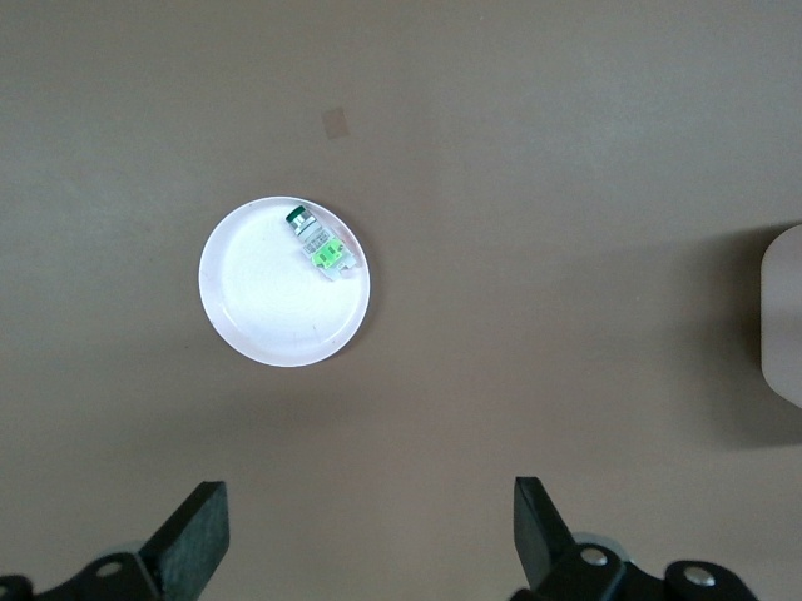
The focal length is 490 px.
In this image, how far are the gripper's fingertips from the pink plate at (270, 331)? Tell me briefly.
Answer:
Measured at the fingertips, my distance to the pink plate at (270, 331) is 41.1 cm.
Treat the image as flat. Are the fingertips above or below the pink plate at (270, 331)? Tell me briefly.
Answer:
The fingertips appear below the pink plate at (270, 331) in the image.
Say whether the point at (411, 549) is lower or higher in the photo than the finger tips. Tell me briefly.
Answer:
The point at (411, 549) is lower in the photo.
